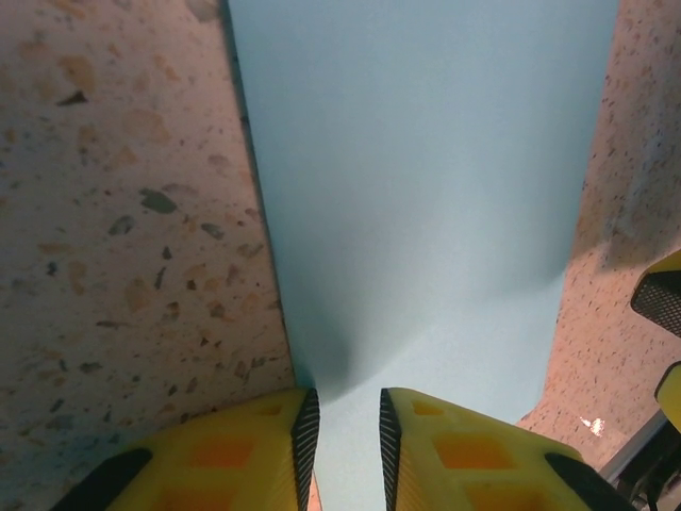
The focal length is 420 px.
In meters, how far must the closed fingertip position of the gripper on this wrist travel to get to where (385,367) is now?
0.015

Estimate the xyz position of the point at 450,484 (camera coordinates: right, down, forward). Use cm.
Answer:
(1.5, 3.1, 5.6)

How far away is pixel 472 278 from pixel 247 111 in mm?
73

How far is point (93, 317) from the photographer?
0.061 meters

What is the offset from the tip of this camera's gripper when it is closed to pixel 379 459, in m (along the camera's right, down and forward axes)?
(0.010, 0.024, 0.024)

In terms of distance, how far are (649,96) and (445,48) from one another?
3.51 inches

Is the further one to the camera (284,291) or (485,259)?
(485,259)

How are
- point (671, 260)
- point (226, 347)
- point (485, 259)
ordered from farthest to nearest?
1. point (671, 260)
2. point (485, 259)
3. point (226, 347)

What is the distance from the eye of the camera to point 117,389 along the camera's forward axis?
0.067m

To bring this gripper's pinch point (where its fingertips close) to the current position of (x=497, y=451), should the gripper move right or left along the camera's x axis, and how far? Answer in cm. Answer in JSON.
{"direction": "right", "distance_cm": 2.3}

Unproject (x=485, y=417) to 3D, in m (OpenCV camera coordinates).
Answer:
(0.026, 0.029, 0.074)

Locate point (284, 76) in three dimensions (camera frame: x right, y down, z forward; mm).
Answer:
(-9, -27, 63)

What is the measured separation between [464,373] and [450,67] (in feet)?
0.284

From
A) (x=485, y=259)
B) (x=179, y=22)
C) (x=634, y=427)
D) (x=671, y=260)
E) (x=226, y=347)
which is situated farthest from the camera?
(x=634, y=427)

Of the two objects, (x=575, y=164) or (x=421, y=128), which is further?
(x=575, y=164)

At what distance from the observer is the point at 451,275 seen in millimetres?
104

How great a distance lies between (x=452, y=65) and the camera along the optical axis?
0.080 meters

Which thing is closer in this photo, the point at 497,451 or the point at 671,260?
the point at 497,451

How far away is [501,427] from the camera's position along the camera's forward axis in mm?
70

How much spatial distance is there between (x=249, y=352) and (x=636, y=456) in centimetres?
36.0

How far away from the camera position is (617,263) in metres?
0.158

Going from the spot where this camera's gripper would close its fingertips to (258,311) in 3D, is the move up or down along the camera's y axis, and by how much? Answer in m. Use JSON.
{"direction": "up", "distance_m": 0.024}

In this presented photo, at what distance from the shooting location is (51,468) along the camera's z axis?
0.215ft

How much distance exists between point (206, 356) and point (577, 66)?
0.108m

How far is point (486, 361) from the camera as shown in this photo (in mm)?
130

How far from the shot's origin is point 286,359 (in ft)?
0.276
